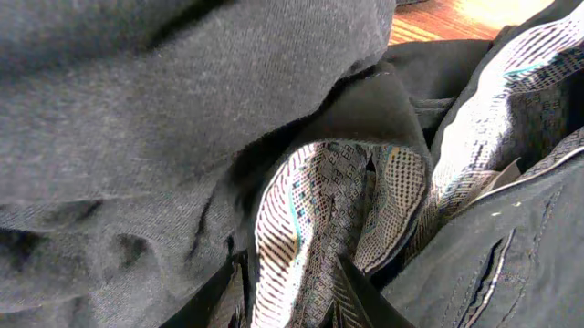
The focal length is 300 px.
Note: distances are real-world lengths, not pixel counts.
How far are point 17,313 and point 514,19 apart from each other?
254 millimetres

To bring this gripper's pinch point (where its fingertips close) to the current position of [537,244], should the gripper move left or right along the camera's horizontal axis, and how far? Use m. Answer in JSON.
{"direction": "right", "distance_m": 0.127}

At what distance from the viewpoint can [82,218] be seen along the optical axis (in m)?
0.072

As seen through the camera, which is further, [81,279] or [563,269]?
[563,269]

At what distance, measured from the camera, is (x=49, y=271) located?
70mm

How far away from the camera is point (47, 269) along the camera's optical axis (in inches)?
2.76

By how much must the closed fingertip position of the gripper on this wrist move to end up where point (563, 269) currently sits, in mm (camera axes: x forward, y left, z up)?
(65, -149, -24)

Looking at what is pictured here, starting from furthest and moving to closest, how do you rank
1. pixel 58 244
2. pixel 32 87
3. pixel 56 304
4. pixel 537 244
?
pixel 537 244
pixel 56 304
pixel 58 244
pixel 32 87

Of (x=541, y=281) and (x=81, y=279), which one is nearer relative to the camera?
(x=81, y=279)

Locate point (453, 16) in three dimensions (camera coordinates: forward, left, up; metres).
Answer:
(0.150, -0.083, 0.076)

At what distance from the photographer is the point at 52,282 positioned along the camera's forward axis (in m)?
0.071

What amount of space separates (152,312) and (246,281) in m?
0.046

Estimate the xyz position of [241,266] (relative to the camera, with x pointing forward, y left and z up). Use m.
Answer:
(0.086, 0.015, -0.030)

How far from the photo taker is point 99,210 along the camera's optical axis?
0.073m

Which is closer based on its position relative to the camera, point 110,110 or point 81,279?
point 110,110

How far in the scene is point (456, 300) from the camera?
148 millimetres

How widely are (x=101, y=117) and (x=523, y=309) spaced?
206 millimetres

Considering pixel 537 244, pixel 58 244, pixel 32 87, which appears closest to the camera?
pixel 32 87

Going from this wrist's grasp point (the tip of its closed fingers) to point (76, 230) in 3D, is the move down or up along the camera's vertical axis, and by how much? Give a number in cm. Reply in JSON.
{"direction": "up", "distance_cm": 1.7}

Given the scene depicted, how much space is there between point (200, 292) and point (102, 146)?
3.8 centimetres

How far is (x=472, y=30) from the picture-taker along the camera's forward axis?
155 mm

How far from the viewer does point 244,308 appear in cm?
8.8

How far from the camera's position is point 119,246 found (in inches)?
3.33

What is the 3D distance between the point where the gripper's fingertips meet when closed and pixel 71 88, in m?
0.075

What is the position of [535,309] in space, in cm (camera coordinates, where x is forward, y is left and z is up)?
(15.9, -13.1, -7.8)
